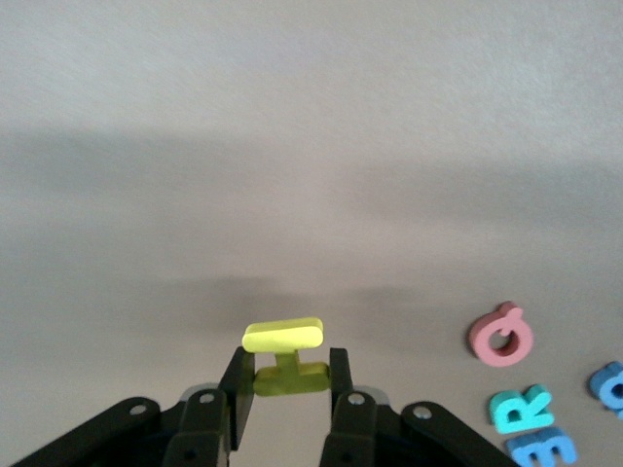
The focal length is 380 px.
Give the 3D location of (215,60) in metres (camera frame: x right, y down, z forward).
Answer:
(-0.048, -0.086, 0.183)

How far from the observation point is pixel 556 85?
180 millimetres

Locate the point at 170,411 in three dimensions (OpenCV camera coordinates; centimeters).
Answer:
(-4.5, 5.5, 11.8)

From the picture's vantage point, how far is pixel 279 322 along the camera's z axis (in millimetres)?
149

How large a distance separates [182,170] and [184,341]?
0.343ft

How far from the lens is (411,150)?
0.192 m

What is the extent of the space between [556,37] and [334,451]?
0.655 ft

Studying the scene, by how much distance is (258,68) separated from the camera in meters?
0.183

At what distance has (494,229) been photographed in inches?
7.97

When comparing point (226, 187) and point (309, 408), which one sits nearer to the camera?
point (226, 187)

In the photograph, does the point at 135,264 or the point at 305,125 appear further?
the point at 135,264

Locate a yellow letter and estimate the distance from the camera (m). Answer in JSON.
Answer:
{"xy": [283, 338], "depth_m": 0.144}

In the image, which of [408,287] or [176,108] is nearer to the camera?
[176,108]

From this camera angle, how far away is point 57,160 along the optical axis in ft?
0.656

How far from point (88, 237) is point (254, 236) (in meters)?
0.095

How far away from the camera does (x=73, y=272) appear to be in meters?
0.219

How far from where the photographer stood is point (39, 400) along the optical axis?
0.248 metres
